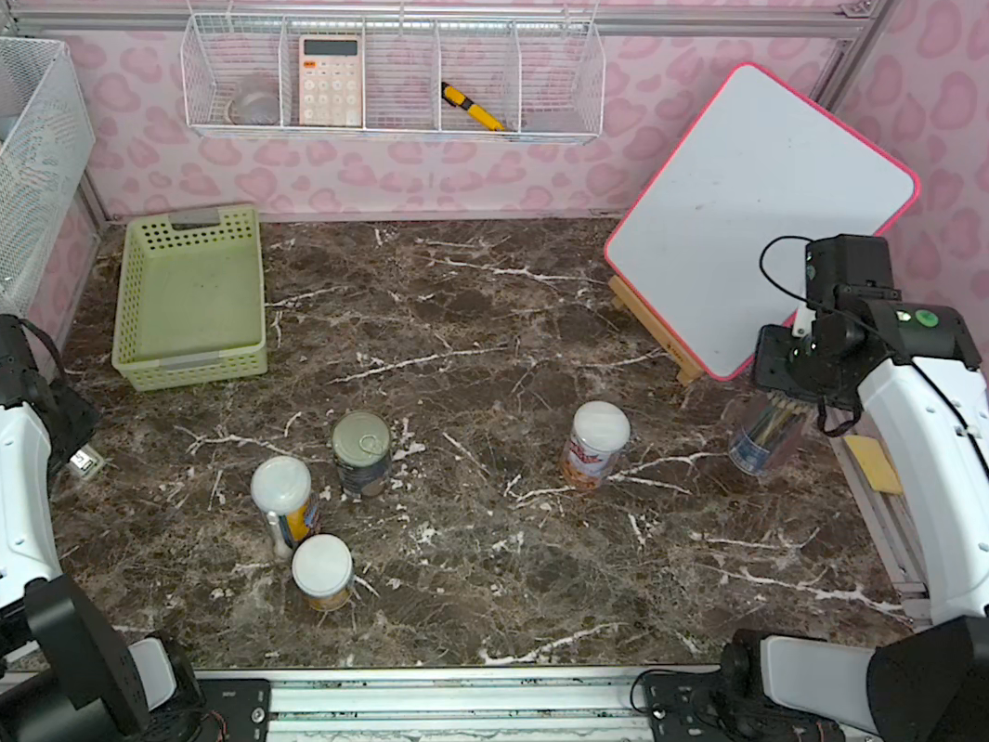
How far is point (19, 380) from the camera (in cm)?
56.3
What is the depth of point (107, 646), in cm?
43.4
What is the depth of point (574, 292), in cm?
112.6
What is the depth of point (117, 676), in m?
0.43
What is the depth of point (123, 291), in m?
1.04
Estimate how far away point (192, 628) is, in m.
0.81
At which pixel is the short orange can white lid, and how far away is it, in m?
(322, 563), 0.787 m
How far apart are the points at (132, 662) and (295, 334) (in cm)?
62.6
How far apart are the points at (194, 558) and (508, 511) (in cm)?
40.0
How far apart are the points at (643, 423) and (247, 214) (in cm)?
69.2
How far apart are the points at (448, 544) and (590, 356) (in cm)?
36.0
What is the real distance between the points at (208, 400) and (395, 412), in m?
0.27
